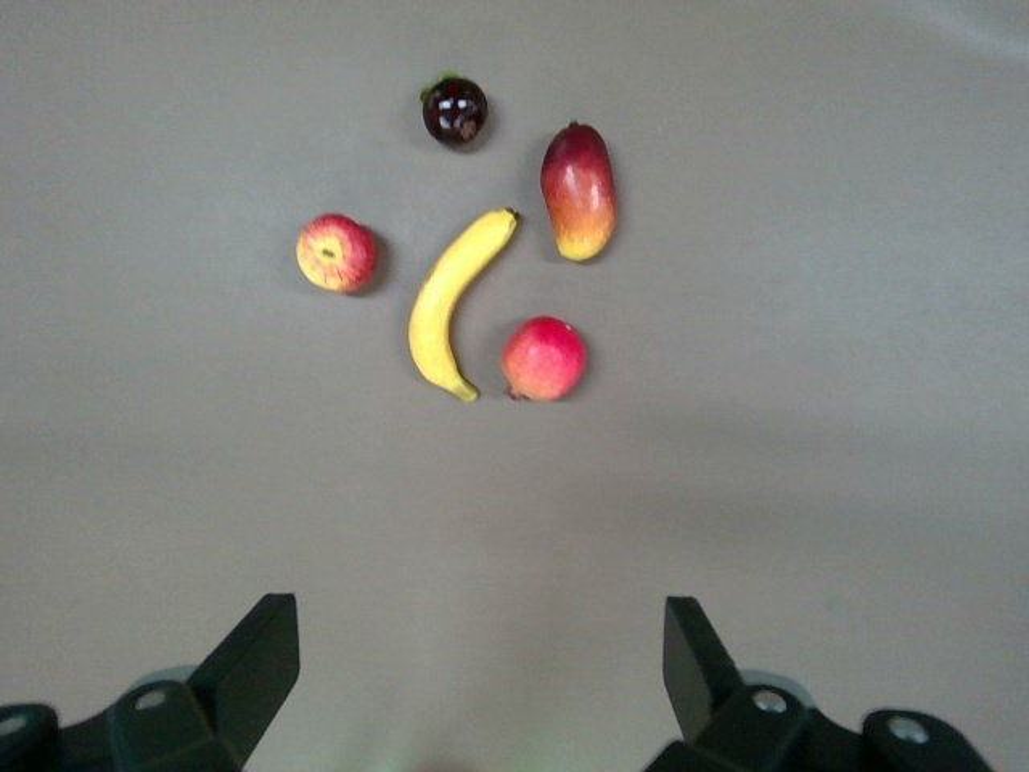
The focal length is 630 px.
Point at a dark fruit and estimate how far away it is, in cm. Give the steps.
Position in the image: (455, 111)
Endpoints: (436, 83), (474, 139)
Span in pixels = √((474 - 436)² + (139 - 83)²) = 68 px
Real span ≈ 5.8 cm
Distance = focal length × real span / span in pixels = 630 × 5.8 / 68 = 53.7 cm
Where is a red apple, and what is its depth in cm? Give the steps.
Position in the image: (338, 253)
Endpoints: (299, 235), (373, 272)
Span in pixels = √((373 - 299)² + (272 - 235)²) = 83 px
Real span ≈ 7.2 cm
Distance = focal length × real span / span in pixels = 630 × 7.2 / 83 = 54.7 cm
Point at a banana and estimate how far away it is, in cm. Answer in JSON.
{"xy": [473, 250], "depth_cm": 58.6}
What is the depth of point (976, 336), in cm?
61.6
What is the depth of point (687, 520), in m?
0.650
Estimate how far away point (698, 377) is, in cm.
63.1
